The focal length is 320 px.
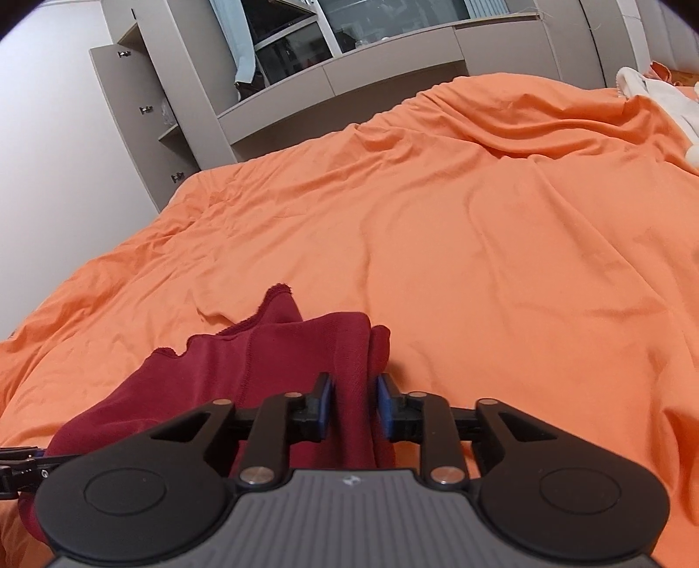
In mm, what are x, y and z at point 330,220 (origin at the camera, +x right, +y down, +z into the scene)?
(-37, -134, 512)

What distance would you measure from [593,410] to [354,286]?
0.805 ft

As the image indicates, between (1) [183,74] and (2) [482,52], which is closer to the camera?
(2) [482,52]

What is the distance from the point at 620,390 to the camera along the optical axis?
0.13 meters

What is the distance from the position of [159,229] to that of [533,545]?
3.861ft

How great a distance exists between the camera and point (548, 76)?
1075mm

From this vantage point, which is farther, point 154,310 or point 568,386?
point 154,310

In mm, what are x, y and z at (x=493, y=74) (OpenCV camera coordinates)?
(313, -511, 541)

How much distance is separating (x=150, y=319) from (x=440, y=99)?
0.75 m

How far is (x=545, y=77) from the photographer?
108.4 centimetres

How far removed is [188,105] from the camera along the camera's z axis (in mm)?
1526

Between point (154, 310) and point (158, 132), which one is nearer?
point (154, 310)

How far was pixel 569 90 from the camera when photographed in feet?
1.44

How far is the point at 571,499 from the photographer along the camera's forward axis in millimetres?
42

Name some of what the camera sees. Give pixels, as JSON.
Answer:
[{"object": "pale clothes", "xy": [655, 96]}]

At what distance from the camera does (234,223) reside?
823 millimetres

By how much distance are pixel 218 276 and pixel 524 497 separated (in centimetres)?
53.6

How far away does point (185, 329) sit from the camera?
1.382 ft
